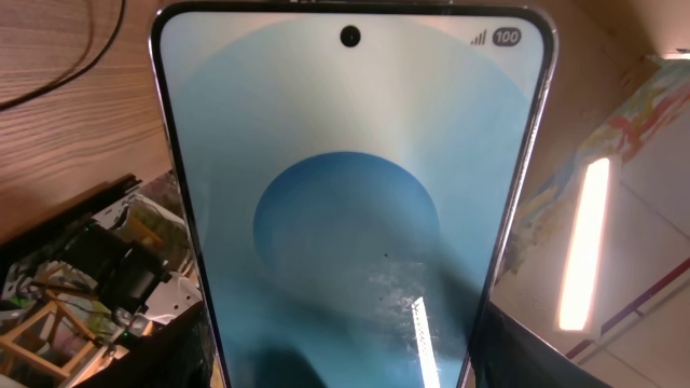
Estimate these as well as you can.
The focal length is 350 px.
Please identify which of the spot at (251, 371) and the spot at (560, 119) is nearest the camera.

spot at (251, 371)

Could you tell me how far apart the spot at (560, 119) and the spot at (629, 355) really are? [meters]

2.300

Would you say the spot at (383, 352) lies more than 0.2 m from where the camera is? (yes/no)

No

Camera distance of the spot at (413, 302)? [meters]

0.088

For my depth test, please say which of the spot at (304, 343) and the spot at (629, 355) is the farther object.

spot at (629, 355)

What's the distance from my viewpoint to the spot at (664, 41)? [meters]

0.710

